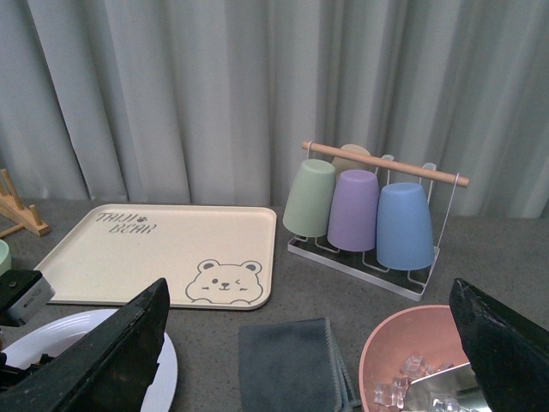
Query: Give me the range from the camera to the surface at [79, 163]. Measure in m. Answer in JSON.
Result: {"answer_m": 0.731}
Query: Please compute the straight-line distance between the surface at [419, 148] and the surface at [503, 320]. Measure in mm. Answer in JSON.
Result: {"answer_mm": 643}
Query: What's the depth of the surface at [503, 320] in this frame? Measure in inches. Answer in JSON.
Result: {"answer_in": 3.1}
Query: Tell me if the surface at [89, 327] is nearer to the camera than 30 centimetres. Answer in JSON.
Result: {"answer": false}
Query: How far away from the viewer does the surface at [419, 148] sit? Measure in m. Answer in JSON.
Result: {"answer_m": 0.664}
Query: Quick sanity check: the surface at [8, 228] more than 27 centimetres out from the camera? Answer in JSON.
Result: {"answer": true}
